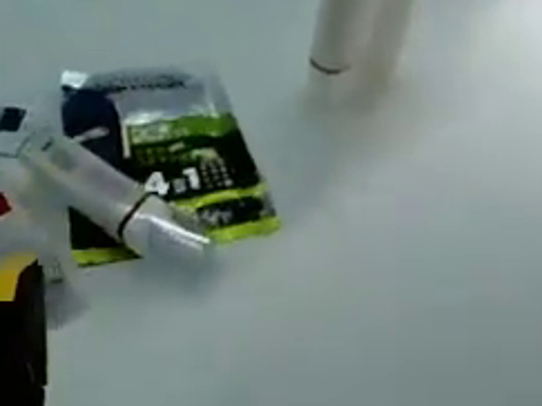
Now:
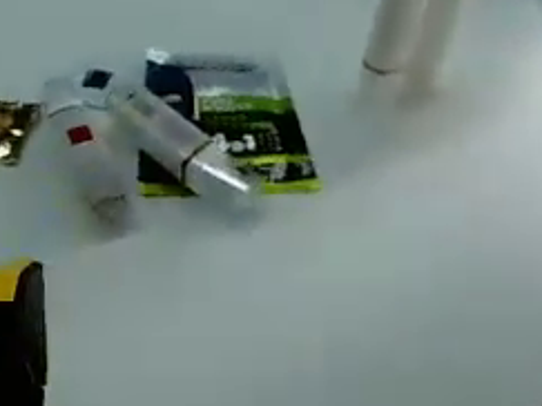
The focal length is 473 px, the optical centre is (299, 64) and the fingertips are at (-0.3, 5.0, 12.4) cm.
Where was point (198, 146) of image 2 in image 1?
[136, 199]
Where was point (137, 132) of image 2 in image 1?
[60, 189]
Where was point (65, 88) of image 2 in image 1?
out of view
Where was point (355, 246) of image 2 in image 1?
[330, 292]
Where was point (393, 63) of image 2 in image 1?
[345, 59]
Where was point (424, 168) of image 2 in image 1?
[389, 180]
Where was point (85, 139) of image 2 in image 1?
[2, 212]
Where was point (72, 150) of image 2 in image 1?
out of view
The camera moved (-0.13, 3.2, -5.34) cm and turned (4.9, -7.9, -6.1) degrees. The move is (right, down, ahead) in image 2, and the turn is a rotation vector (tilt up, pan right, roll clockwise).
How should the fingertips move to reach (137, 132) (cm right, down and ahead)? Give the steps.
In image 1: (60, 189)
Lens distortion: too large to triangulate
Depth by eye ≈ 28.8 cm
Right of the camera ≈ -10.4 cm
Down from the camera ≈ 4.4 cm
Offset = (right, down, depth) - fingertips = (-10.4, 4.4, 28.8) - (-0.3, 5.0, 12.4) = (-10.1, -0.6, 16.4) cm
Between the fingers? no
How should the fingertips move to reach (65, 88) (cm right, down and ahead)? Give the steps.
In image 1: out of view, so can't triangulate
Depth by eye ≈ 31.6 cm
Right of the camera ≈ -17.1 cm
Down from the camera ≈ 1.7 cm
Offset = (right, down, depth) - fingertips = (-17.1, 1.7, 31.6) - (-0.3, 5.0, 12.4) = (-16.8, -3.3, 19.2) cm
Between the fingers? no
